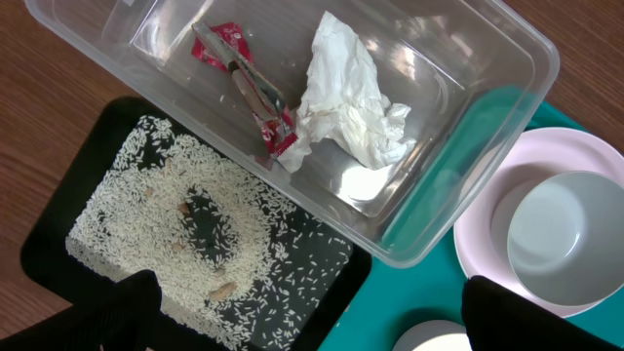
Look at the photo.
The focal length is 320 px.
Operator: How far back from the lens is the point at x=113, y=247? Measure in inches.
Robot: 12.4
Operator: How far back from the lens is the point at x=129, y=150? Measure in inches.
Robot: 12.0
Operator: How far back from the lens is the point at x=299, y=19? Measure in inches.
Robot: 11.7
Operator: How far back from the lens is the point at x=391, y=207? Measure in inches.
Robot: 12.3
Operator: How far back from the lens is the point at x=296, y=173? Measure in inches.
Robot: 11.9
